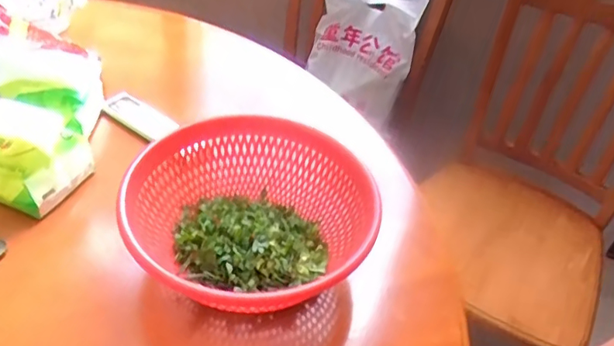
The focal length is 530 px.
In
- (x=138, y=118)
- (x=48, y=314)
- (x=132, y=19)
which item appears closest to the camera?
(x=48, y=314)

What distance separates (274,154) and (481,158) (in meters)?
0.755

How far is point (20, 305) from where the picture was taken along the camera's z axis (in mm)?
543

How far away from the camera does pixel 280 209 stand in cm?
64.3

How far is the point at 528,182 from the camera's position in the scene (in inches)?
47.72

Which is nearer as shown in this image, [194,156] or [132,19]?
[194,156]

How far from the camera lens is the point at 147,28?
147.2cm

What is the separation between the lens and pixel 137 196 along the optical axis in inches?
21.64

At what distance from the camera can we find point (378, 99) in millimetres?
1312

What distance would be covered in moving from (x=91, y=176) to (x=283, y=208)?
24.8 centimetres

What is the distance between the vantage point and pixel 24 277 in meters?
0.557

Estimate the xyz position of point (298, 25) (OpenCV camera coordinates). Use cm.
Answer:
(-2.1, -37.5, 134.9)

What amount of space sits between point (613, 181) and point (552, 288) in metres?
0.325

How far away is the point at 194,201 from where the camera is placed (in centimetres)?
62.5

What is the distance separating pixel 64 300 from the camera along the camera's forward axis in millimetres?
557

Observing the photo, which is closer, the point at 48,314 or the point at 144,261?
the point at 144,261

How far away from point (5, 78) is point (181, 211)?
306 millimetres

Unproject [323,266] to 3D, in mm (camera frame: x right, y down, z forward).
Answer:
(18, 100, 564)

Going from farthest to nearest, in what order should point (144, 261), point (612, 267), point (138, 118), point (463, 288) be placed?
point (612, 267), point (463, 288), point (138, 118), point (144, 261)

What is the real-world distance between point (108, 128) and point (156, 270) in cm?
35.6

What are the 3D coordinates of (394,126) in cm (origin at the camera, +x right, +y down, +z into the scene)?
(23.1, -12.3, 138.7)

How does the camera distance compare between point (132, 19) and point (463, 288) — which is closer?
point (463, 288)
